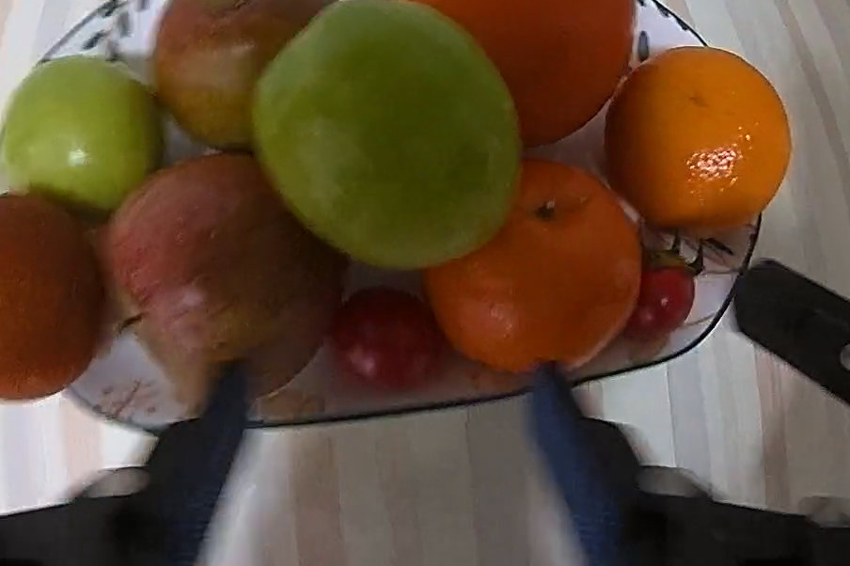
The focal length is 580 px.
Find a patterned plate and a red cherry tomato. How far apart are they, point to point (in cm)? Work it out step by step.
Patterned plate: at (705, 318), depth ≈ 16.8 cm
Red cherry tomato: at (385, 338), depth ≈ 15.2 cm
Difference across the image ≈ 10.6 cm
Depth difference = 16.8 - 15.2 = 1.6 cm
Total distance = √(difference across the image² + depth difference²) = √(10.6² + 1.6²) = 10.7 cm
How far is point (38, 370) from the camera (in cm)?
11.9
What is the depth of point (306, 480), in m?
0.17
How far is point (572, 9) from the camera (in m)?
0.14
